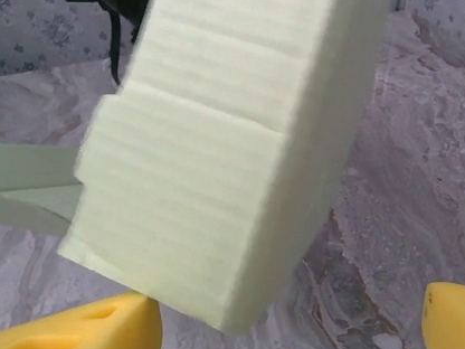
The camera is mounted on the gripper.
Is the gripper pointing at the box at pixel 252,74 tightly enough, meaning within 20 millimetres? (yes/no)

no

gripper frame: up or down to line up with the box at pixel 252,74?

up

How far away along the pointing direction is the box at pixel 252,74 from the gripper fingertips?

about 0.010 metres

